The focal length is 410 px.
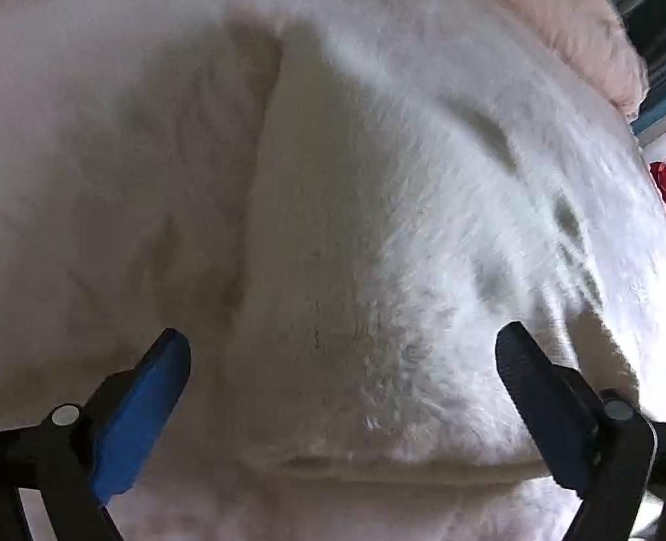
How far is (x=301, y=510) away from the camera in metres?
0.16

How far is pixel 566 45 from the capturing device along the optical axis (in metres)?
0.96

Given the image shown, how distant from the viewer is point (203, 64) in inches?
8.36

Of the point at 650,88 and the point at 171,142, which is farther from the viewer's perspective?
the point at 650,88

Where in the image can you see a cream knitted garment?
(409, 259)

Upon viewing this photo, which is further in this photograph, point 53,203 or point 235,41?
point 235,41

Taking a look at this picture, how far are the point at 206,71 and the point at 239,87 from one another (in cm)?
2.3

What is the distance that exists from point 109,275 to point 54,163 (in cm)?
5.9

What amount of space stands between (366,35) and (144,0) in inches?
8.04

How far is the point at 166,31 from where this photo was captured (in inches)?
8.00

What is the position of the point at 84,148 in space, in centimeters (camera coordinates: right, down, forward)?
(-11.6, -5.3, 15.6)

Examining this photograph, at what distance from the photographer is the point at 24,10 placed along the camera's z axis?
146 millimetres

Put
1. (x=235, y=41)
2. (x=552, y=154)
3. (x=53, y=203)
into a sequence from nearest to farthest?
(x=53, y=203) < (x=235, y=41) < (x=552, y=154)

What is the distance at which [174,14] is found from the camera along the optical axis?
210 mm

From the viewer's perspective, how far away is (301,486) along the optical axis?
0.16 m

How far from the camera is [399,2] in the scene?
16.04 inches

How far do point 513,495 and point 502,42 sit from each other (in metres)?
0.71

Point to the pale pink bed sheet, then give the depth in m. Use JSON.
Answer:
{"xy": [12, 63], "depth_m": 0.139}

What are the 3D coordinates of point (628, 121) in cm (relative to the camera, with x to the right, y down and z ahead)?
(130.5, -60.4, 133.7)
